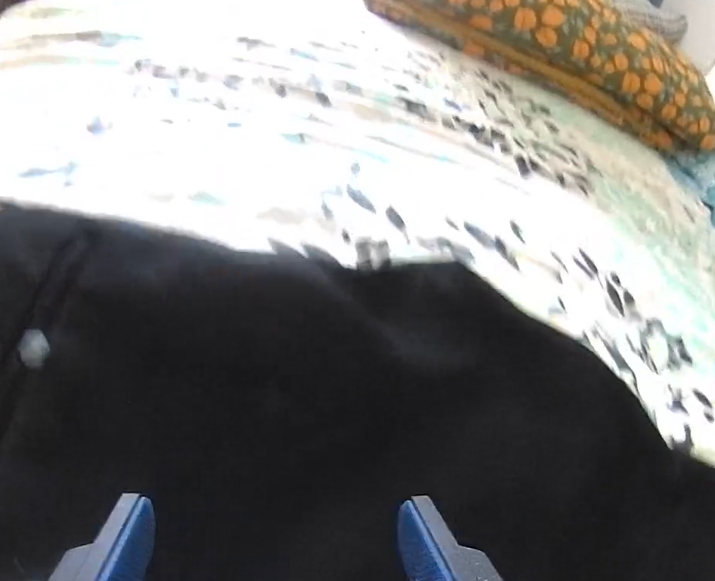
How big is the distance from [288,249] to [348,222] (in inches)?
2.34

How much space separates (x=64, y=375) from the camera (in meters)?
0.150

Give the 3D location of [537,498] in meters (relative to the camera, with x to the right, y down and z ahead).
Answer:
(0.090, 0.094, 0.202)

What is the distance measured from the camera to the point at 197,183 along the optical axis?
1.039 ft

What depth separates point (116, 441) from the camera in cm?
14.6

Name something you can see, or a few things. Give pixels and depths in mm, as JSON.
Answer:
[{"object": "orange-flowered pillow", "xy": [542, 32], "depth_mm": 875}, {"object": "pale button", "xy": [35, 348], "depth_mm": 149}]

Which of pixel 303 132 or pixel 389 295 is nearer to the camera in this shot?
pixel 389 295

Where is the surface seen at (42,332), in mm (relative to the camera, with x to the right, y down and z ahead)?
(-119, 12, 154)

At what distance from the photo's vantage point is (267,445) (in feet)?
0.560

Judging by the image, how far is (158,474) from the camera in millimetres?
146

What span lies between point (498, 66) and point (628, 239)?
602 millimetres

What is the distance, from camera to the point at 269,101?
448 millimetres

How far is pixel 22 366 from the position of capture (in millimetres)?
144

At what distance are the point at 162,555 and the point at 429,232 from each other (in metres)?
0.290

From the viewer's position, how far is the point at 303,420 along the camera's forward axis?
0.183m

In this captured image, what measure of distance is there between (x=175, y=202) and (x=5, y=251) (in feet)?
0.461

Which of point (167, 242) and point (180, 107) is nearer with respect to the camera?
point (167, 242)
